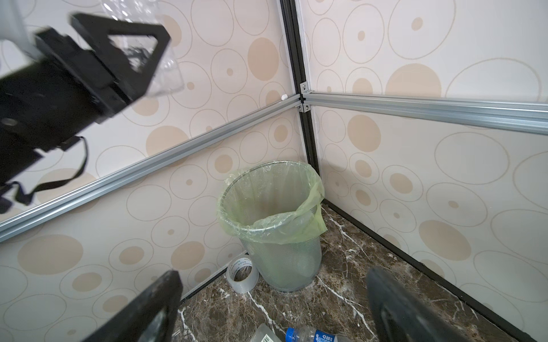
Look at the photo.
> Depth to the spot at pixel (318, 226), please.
48.1 centimeters from the camera.
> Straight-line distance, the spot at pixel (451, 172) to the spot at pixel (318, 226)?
Looks like 29.8 centimeters.
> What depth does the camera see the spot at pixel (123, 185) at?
Maybe 46.0 centimeters.
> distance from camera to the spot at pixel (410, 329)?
6.3 centimeters from the camera.
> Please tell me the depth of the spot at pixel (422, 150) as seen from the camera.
Looks like 42.6 centimeters.
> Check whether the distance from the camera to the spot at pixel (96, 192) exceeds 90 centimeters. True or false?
False
